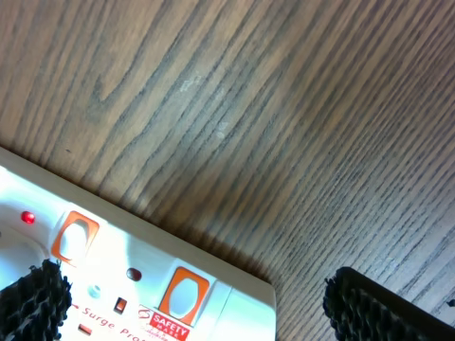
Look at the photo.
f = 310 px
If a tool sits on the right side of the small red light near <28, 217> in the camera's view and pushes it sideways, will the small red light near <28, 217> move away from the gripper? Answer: Yes.
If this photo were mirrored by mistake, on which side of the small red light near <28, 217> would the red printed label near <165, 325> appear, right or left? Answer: Left.
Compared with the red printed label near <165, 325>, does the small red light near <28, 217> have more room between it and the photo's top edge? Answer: No.
